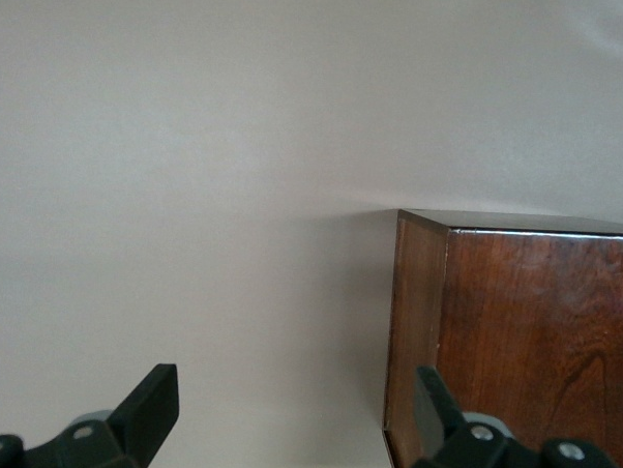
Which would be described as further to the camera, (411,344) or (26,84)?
(26,84)

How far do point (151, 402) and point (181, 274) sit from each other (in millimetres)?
480

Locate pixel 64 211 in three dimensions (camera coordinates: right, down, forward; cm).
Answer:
(-35.1, -3.1, 57.5)

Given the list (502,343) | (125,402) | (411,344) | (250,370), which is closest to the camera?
(125,402)

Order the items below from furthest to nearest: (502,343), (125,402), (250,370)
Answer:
(250,370) → (502,343) → (125,402)

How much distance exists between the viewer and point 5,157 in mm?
565

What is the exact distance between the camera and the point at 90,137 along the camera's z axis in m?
0.561

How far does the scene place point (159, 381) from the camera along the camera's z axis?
135mm

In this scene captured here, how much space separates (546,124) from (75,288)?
2.364 ft

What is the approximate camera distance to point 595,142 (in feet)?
1.845

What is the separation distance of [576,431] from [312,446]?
379 millimetres

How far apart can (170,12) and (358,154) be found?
317 mm

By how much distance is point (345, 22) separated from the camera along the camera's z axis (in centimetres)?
54.0

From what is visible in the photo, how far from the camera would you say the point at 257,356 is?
60.5cm

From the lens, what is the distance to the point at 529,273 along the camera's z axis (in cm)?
36.8

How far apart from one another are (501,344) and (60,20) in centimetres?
66.8

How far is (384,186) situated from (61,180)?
0.456 meters

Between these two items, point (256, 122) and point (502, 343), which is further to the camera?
point (256, 122)

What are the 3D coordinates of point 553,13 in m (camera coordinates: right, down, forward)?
(0.331, -0.301, 0.538)

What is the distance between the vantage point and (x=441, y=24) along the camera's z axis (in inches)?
21.27

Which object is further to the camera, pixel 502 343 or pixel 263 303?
pixel 263 303

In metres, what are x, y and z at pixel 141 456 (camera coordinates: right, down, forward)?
(-0.053, 0.069, 0.125)

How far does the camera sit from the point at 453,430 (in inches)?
4.38
